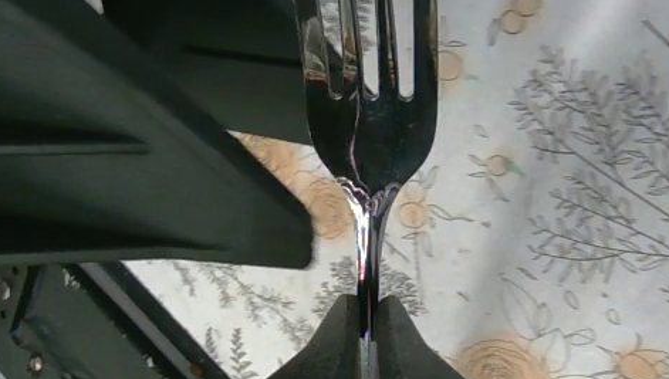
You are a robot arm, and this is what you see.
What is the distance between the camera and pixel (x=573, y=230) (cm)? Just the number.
21.8
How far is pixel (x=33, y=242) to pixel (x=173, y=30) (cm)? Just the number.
6.5
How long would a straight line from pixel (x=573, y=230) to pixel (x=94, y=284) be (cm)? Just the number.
28.7
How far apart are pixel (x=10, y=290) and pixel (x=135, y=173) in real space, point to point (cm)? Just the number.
35.2
